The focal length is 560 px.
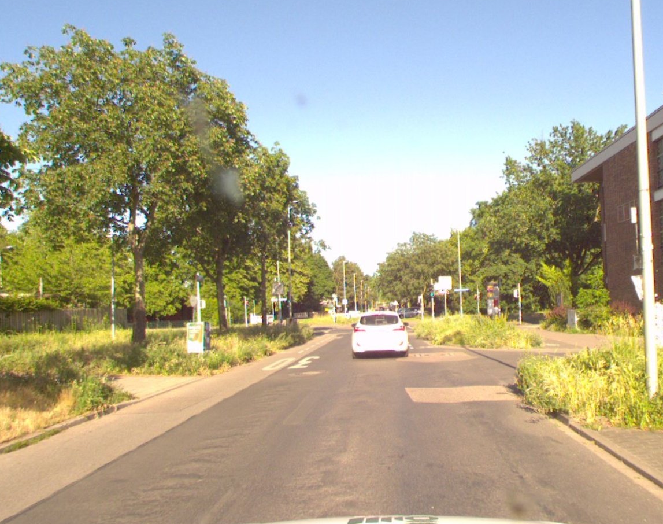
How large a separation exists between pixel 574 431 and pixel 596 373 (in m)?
1.00

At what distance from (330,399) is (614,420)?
4449 mm

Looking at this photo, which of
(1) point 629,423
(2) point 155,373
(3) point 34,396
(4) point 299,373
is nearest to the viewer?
(1) point 629,423

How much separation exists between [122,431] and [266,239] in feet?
83.5

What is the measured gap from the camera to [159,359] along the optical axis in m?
14.8

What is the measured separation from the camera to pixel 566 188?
4156cm

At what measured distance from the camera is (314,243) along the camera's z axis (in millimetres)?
38550

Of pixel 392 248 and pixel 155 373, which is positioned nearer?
pixel 155 373

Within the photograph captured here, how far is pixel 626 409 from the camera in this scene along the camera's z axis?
6393 mm

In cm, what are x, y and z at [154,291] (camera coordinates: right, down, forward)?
(-2270, 404, 7579)

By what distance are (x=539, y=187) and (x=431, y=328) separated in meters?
24.2

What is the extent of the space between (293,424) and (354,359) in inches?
392

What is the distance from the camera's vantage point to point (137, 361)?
15.1 metres

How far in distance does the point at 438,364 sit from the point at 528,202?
101 ft

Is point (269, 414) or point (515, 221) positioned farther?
point (515, 221)

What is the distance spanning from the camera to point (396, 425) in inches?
272

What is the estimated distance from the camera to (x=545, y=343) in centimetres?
1993

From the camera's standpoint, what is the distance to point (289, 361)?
18.0 metres

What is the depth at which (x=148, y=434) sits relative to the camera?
7.42 meters

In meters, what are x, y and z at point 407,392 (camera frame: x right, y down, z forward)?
(1.38, 2.28, 9.68)

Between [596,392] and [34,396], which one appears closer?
[596,392]

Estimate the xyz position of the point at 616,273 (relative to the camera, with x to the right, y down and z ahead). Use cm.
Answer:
(1626, 65, 3038)

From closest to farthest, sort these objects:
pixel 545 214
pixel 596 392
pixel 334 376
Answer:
pixel 596 392
pixel 334 376
pixel 545 214
